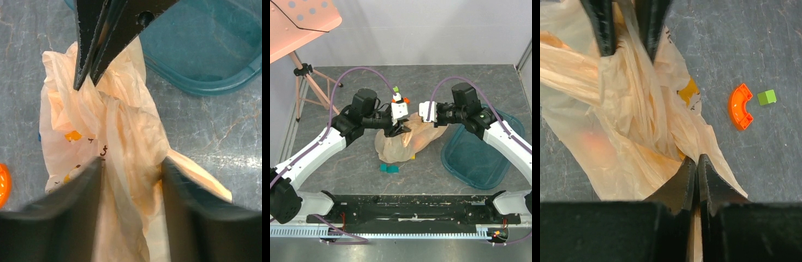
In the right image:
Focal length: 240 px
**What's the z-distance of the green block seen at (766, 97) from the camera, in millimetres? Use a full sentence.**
Along the camera's viewing axis, the green block seen at (766, 97) is 445 mm out.

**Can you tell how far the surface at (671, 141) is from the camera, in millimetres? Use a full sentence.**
The surface at (671, 141) is at a depth of 128 mm.

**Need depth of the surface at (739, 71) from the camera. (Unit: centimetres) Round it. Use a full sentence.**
The surface at (739, 71) appears at a camera distance of 45 cm.

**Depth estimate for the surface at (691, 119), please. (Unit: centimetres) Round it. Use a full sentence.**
The surface at (691, 119) sits 13 cm from the camera.

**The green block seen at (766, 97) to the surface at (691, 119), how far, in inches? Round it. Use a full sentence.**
The surface at (691, 119) lies at a distance from the green block seen at (766, 97) of about 14 in.

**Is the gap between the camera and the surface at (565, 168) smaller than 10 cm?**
No.

